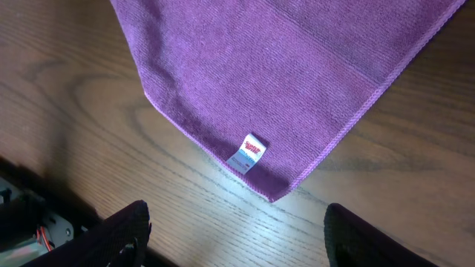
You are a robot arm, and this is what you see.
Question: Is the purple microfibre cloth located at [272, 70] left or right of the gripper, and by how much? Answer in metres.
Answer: About 0.031 metres right.

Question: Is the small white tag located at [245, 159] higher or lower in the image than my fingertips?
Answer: In the image, the small white tag located at [245, 159] appears higher than the fingertips.

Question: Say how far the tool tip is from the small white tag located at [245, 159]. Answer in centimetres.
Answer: Close to 12.8 centimetres.

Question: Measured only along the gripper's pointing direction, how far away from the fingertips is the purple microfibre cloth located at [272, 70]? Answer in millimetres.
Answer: 136 millimetres or so.

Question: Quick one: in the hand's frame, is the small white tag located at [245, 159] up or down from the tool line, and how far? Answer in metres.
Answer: It's 0.043 metres down in the gripper's frame.

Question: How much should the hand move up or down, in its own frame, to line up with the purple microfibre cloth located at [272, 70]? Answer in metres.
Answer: Move 0.035 metres up.

